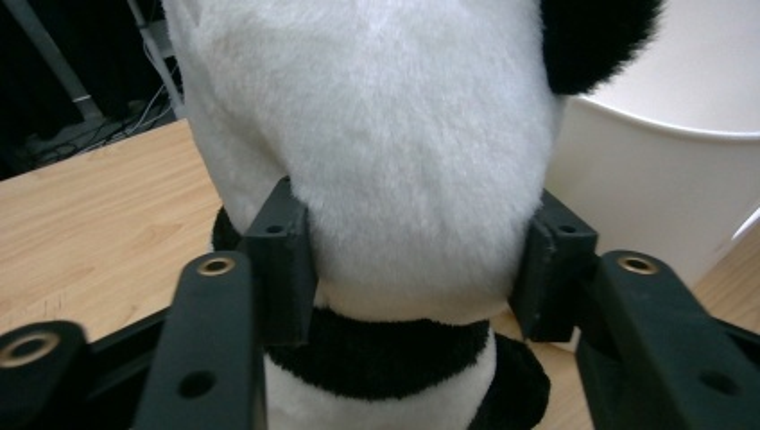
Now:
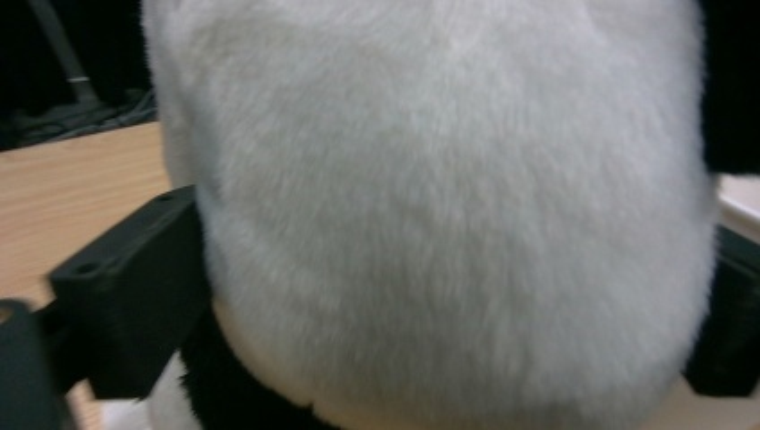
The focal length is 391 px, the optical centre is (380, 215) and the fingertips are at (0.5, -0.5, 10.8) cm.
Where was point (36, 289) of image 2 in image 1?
[85, 281]
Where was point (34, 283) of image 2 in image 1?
[83, 276]
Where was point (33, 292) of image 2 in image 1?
[84, 283]
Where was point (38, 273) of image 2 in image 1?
[85, 267]
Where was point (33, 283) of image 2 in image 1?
[81, 277]
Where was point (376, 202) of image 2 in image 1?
[335, 132]
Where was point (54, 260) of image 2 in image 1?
[96, 255]
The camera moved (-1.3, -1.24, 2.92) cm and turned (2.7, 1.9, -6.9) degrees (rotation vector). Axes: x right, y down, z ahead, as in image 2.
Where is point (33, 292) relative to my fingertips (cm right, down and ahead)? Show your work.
In image 1: (84, 283)
Lens distortion: small
Without the rotation = (84, 283) rotated by (-2.7, -1.9, 6.9) degrees = (53, 266)
Shift in y = 266 - 292 = -26 px
Pixels from centre = 266 - 215 = 51 px
Depth = (focal length × move down - pixels from centre × move ahead) / shift = (391 × (-1.24) - 51 × 2.92) / (-26) = (-484.84 - 148.92) / (-26) = -633.76 / (-26) = 24.4 cm
Right of the camera ≈ -21.9 cm
Down from the camera ≈ 4.9 cm
Offset = (right, down, depth) - fingertips = (-21.9, 4.9, 24.4) - (0.5, -0.5, 10.8) = (-22.4, 5.4, 13.6) cm
Is that point where the fingertips would close? no
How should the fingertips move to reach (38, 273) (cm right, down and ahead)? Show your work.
In image 1: (85, 267)
Lens distortion: small
Without the rotation = (85, 267) rotated by (-2.7, -1.9, 6.9) degrees = (57, 250)
Shift in y = 250 - 273 = -23 px
Pixels from centre = 250 - 215 = 35 px
Depth = (focal length × move down - pixels from centre × move ahead) / shift = (391 × (-1.24) - 35 × 2.92) / (-23) = (-484.84 - 102.2) / (-23) = -587.04 / (-23) = 25.5 cm
Right of the camera ≈ -22.6 cm
Down from the camera ≈ 3.8 cm
Offset = (right, down, depth) - fingertips = (-22.6, 3.8, 25.5) - (0.5, -0.5, 10.8) = (-23.1, 4.3, 14.7) cm
Is that point where the fingertips would close? no
